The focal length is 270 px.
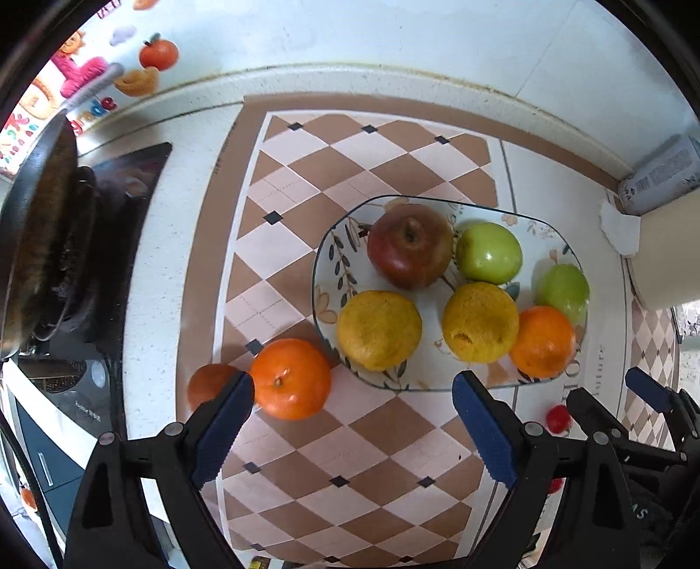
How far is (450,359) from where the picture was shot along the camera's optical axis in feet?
0.70

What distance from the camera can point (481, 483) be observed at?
0.670 ft

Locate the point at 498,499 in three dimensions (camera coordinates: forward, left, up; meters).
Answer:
(0.200, -0.163, -0.225)

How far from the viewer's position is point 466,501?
20.1 cm

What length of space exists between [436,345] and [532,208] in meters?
0.20

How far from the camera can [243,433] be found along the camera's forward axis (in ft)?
0.69

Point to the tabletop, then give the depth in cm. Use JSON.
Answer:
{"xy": [166, 271], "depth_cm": 23.1}

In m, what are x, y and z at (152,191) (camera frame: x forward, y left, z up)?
(0.243, 0.246, 0.129)

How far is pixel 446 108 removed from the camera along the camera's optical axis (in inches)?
10.26

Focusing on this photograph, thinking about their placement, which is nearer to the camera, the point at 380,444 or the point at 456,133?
the point at 380,444

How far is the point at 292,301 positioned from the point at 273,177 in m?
0.13

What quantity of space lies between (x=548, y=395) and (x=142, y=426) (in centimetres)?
44.8

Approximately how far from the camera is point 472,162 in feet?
0.83

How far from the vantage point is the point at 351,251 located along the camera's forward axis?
0.22 meters

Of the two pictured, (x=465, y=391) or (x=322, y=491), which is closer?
(x=465, y=391)

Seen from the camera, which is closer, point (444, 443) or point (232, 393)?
point (232, 393)

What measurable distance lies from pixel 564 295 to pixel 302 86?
1.175 feet

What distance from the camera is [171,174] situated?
0.812 ft
